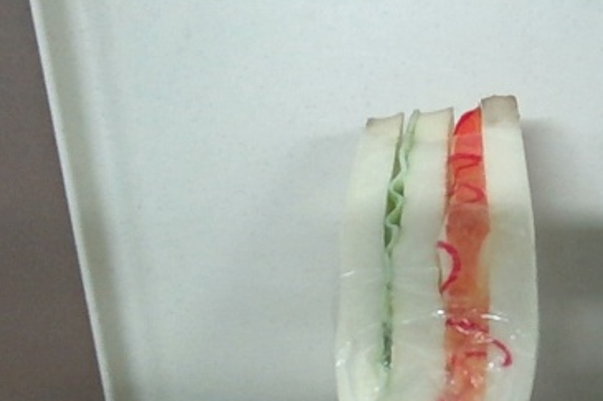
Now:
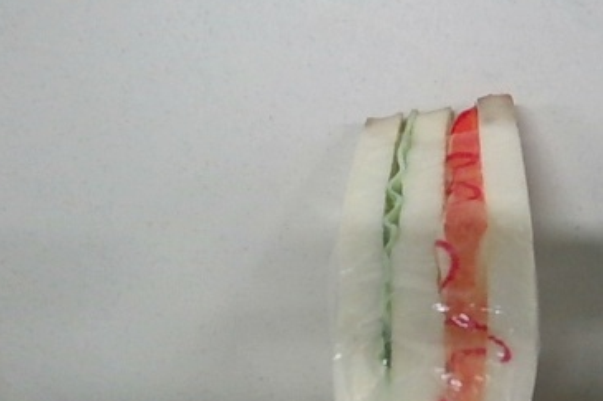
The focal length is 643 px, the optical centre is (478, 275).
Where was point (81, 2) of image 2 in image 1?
[260, 78]
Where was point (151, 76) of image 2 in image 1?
[317, 141]
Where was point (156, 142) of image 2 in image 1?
[318, 198]
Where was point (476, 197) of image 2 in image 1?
moved
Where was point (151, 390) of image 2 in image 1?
out of view
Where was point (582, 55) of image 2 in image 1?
out of view
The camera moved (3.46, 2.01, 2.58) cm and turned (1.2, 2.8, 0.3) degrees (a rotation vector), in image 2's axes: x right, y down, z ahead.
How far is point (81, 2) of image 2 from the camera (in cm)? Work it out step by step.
Same point in image 1: (260, 78)
Lens distortion: small
Without the rotation = (260, 78) rotated by (-1.2, -2.8, -0.3) degrees = (225, 90)
Parallax in x = 225 - 81 = 144 px
Pixels from centre = 225 - 478 = -253 px
Depth = (focal length * move right - pixels from centre * move ahead) / parallax = (643 * 3.46 - (-253) * 2.58) / 144 = (2224.78 - (-652.74)) / 144 = 2877.52 / 144 = 20.0 cm
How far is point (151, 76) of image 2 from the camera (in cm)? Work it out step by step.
Same point in image 1: (317, 141)
Lens distortion: small
Without the rotation = (317, 141) rotated by (-1.2, -2.8, -0.3) degrees = (283, 154)
Parallax in x = 283 - 151 = 132 px
Pixels from centre = 283 - 478 = -195 px
Depth = (focal length * move right - pixels from centre * move ahead) / parallax = (643 * 3.46 - (-195) * 2.58) / 132 = (2224.78 - (-503.1)) / 132 = 2727.88 / 132 = 20.7 cm
